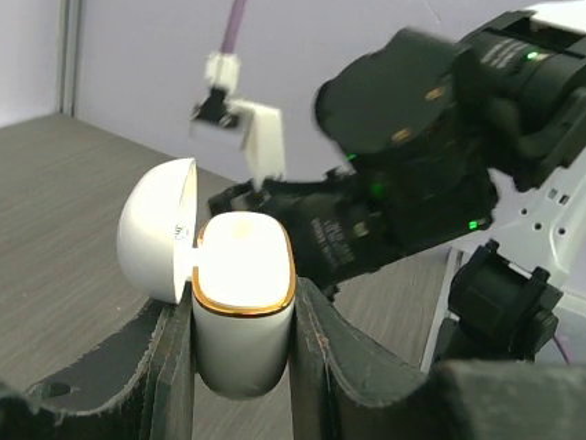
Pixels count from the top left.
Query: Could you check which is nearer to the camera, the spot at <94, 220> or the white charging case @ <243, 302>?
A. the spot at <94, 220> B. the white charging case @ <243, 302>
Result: B.
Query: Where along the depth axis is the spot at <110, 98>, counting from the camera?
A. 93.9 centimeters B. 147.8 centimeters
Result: A.
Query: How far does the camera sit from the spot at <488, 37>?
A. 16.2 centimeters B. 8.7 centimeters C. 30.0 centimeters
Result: C.
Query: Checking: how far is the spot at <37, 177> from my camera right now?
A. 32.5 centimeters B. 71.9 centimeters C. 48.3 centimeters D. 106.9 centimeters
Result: B.
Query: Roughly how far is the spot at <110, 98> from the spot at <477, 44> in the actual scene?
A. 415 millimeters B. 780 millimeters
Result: B.
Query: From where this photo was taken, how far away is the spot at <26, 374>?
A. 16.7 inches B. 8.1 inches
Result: A.
